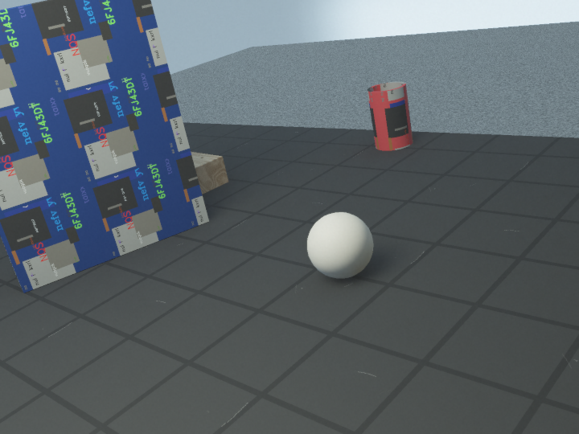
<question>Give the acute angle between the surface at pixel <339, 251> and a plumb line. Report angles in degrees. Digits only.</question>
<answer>16</answer>
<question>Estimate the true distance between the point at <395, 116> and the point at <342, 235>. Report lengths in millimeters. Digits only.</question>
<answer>265</answer>
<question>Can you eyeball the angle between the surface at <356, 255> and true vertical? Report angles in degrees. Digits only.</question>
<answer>0</answer>
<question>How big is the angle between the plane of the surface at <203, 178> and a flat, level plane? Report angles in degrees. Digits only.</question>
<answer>90</answer>
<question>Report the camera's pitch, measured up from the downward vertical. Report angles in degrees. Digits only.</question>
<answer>68</answer>
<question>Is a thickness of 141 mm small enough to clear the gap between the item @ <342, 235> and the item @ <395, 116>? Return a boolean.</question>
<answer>true</answer>
